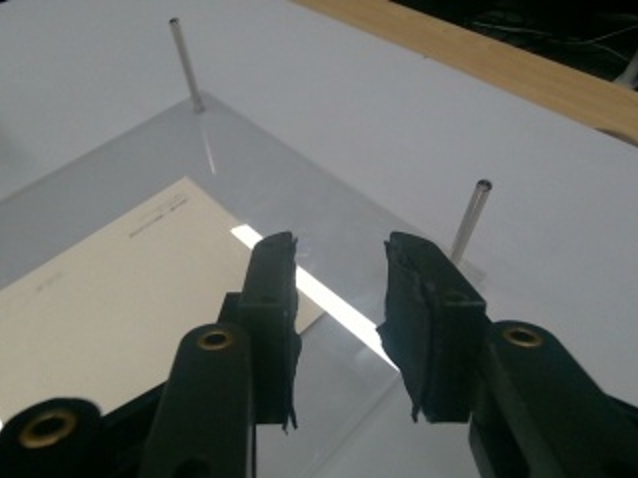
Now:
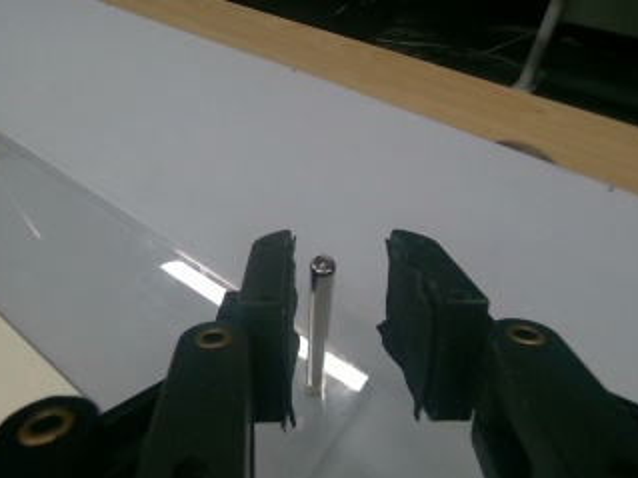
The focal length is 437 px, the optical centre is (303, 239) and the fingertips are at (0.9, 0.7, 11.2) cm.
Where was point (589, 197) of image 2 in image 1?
out of view
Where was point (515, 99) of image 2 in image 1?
[617, 93]
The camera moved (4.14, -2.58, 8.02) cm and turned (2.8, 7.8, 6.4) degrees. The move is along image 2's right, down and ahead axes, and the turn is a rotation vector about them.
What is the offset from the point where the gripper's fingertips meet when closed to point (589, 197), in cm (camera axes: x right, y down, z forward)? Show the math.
Same point in image 1: out of view, so can't triangulate
Estimated depth ≈ 21.7 cm
Right of the camera ≈ 14.4 cm
Down from the camera ≈ -2.1 cm
From the fingertips = (right, down, depth) − fingertips = (14.4, -2.1, 21.7) − (0.9, 0.7, 11.2) = (13.5, -2.8, 10.5) cm
Would the fingertips close on that exact spot? no
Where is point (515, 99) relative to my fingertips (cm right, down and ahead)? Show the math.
Same point in image 1: (617, 93)
Lens distortion: small
Without the rotation = (617, 93) rotated by (-2.8, -7.8, -6.4) degrees = (516, 99)
Disparity in x = 516 − 515 = 1 px, too small to triangulate
Estimated depth ≈ 30.9 cm
Right of the camera ≈ 15.1 cm
Down from the camera ≈ -10.1 cm
From the fingertips = (right, down, depth) − fingertips = (15.1, -10.1, 30.9) − (0.9, 0.7, 11.2) = (14.2, -10.8, 19.7) cm
Would the fingertips close on that exact spot? no
